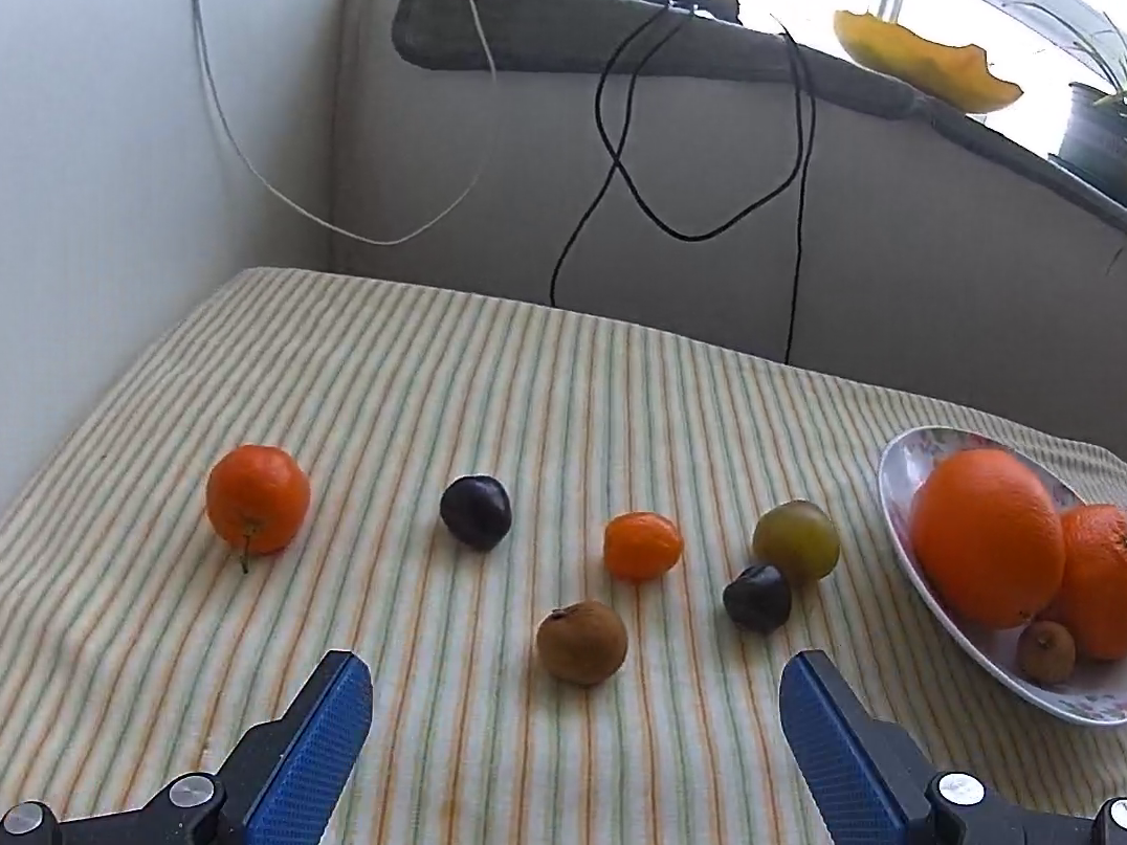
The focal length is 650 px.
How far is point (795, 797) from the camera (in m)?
0.170
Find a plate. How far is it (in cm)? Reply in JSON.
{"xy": [1103, 691], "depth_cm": 19.1}
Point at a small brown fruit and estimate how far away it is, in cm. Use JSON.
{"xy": [579, 640], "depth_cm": 18.5}
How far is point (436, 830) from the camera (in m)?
0.149
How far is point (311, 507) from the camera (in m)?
0.225
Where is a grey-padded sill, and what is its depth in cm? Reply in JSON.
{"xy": [533, 25], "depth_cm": 39.2}
